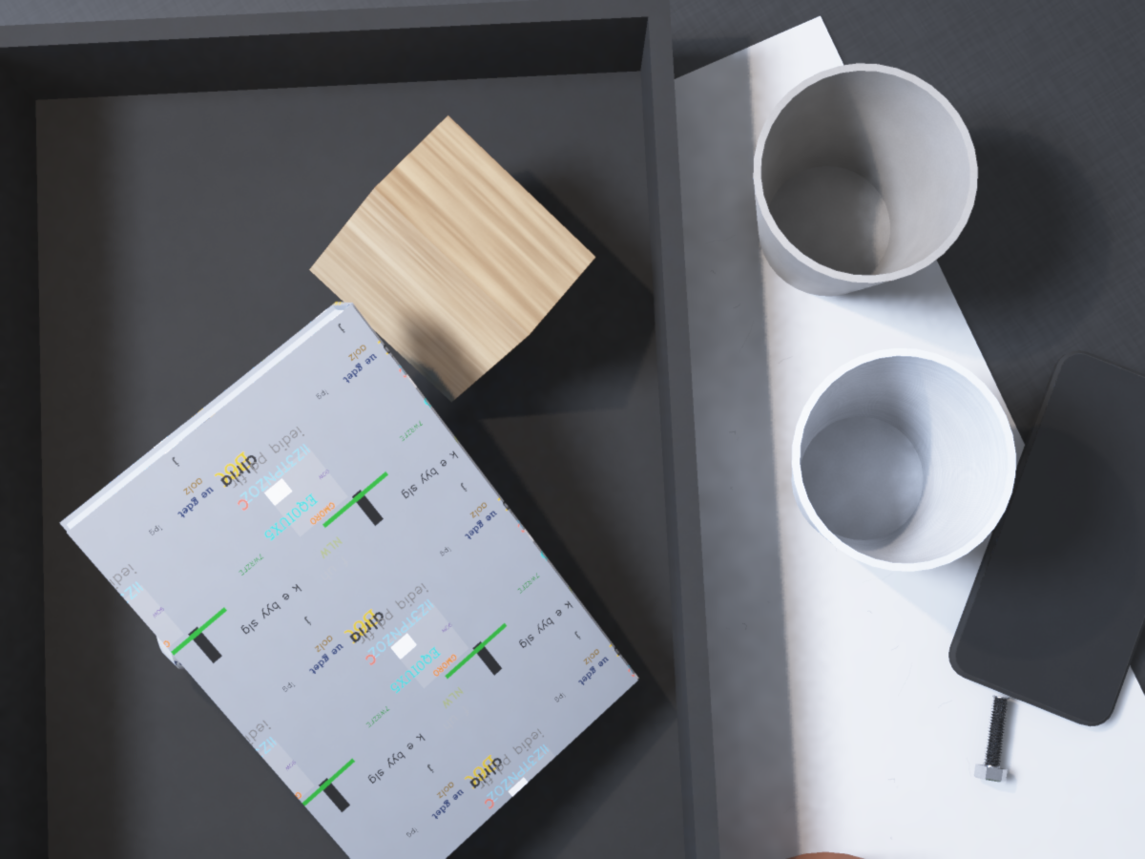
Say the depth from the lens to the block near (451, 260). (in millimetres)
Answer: 667
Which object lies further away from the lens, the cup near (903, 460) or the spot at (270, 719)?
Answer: cup near (903, 460)
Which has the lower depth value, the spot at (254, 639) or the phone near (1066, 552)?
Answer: spot at (254, 639)
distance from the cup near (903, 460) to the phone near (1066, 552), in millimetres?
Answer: 83
